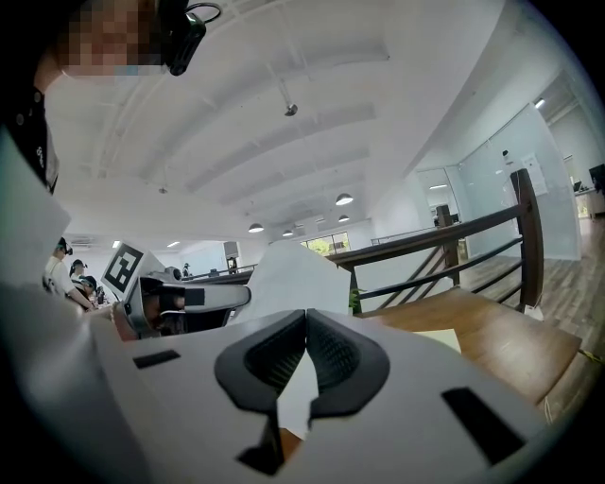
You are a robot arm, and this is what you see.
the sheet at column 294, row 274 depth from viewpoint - 0.17 meters
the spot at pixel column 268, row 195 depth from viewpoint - 4.73 meters
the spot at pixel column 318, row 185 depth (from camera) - 4.72 meters
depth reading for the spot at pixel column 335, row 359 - 0.07 meters
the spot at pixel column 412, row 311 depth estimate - 0.46 meters
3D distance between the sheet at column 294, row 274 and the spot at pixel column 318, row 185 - 4.96 meters
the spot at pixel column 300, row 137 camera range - 2.88 meters
